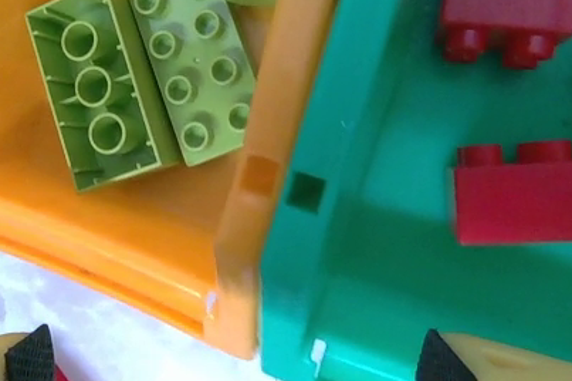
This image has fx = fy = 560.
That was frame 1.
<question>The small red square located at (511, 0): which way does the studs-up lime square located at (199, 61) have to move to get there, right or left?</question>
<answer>right</answer>
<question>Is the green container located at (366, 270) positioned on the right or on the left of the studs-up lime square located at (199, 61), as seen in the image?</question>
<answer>right</answer>
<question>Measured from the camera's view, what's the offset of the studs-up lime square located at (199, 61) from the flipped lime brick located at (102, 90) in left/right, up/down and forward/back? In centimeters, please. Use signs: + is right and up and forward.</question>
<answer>[3.2, 0.9, -0.2]</answer>
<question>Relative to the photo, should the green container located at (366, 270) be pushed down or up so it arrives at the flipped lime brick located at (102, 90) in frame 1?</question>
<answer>up</answer>
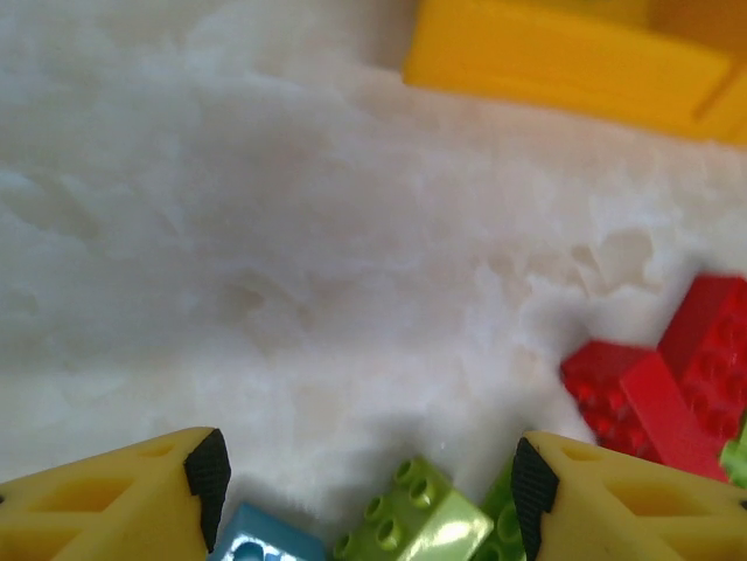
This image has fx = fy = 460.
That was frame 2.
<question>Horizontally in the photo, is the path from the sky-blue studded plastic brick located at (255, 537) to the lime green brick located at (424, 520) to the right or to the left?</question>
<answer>right</answer>
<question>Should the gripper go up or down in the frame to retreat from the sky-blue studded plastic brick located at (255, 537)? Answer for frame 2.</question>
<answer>up</answer>
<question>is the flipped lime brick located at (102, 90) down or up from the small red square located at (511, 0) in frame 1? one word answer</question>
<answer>down</answer>
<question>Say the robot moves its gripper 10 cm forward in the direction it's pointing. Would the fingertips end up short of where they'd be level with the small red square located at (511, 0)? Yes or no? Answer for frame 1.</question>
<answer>No.</answer>
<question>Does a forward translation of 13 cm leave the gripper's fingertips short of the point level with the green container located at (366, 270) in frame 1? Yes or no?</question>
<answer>No.</answer>
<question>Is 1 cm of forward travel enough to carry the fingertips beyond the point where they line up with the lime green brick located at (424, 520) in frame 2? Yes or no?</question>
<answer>No.</answer>
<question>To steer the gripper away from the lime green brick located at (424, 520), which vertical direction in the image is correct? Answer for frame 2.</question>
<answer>up</answer>
